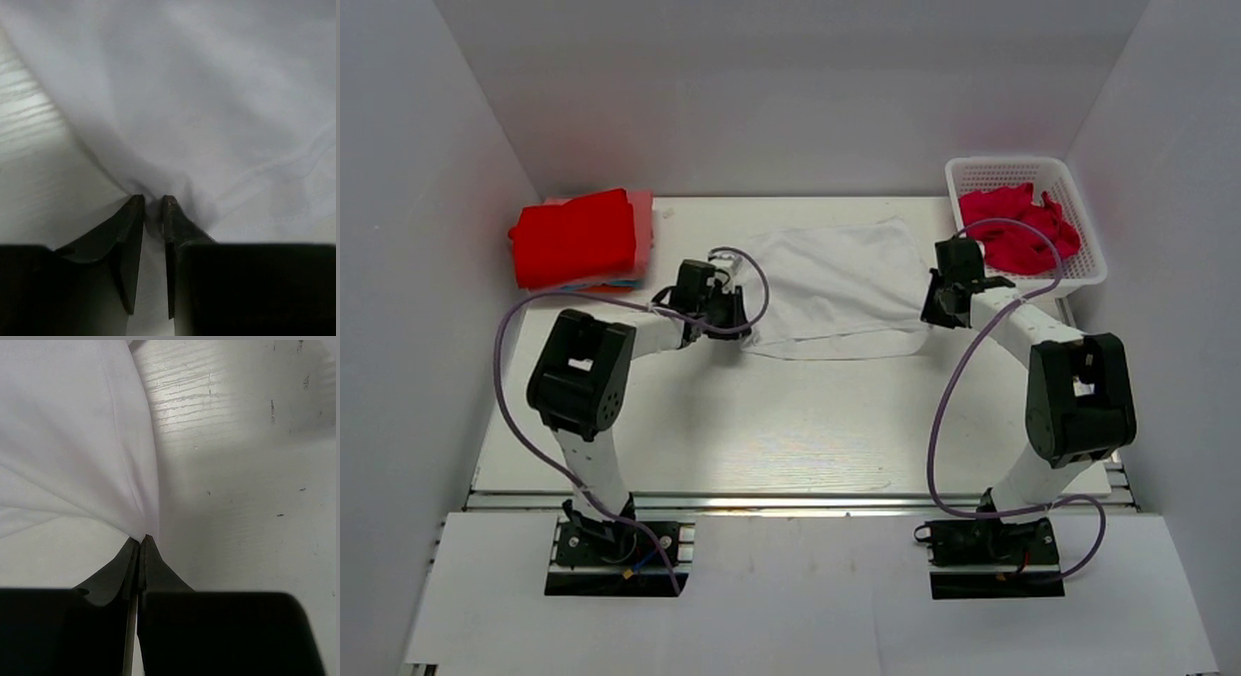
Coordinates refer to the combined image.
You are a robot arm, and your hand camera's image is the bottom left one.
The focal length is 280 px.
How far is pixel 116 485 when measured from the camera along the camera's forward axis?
0.616 feet

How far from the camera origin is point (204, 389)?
0.176m

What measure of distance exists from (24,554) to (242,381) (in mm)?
202

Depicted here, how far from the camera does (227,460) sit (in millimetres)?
186

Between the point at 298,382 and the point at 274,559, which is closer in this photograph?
the point at 298,382

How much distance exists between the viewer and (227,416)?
17.9 centimetres

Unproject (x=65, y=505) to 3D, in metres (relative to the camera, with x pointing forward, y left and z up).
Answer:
(0.194, 0.074, 0.002)

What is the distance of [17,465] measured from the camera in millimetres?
185

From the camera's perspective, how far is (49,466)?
18.6 centimetres

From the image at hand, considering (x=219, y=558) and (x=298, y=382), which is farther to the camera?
(x=219, y=558)

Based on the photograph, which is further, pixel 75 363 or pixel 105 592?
pixel 75 363

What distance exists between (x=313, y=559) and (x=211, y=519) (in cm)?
7.9

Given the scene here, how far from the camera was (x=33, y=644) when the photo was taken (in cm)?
2.9

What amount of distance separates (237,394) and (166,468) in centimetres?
6.5

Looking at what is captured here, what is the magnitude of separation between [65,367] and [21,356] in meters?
0.028

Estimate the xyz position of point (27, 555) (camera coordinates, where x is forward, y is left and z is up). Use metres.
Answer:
(0.212, 0.112, -0.038)

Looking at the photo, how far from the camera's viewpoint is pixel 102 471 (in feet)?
0.609
